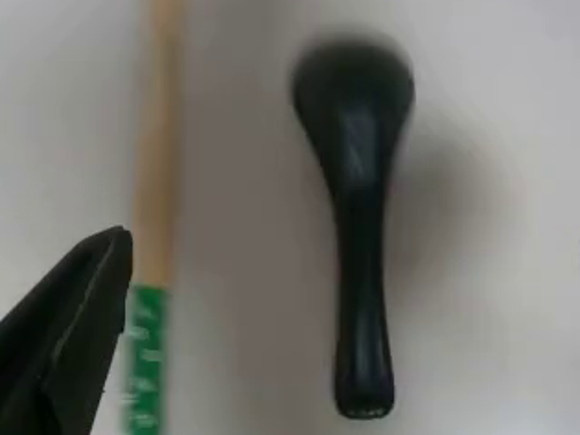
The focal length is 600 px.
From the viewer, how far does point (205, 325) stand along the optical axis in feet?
0.765

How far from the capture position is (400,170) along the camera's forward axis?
0.775 ft

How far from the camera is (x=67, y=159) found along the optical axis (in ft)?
0.812

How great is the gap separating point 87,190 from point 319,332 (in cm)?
10.8

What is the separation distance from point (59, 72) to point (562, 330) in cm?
22.4

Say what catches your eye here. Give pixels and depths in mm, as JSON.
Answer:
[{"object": "chopsticks", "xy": [155, 205], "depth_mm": 242}, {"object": "black spoon", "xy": [358, 205], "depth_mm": 226}]

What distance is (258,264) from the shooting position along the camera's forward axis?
0.774ft

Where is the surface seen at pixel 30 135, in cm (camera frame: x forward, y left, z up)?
(24.9, 10.4, 3.2)

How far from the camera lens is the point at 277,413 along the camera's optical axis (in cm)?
22.5

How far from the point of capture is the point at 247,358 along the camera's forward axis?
229mm

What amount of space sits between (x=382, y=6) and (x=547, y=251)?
117 mm

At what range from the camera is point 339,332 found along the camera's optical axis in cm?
22.2

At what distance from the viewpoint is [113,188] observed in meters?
0.245

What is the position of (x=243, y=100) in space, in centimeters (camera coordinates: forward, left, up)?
(24.7, 1.8, 4.7)

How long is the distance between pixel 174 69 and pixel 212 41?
0.019 metres
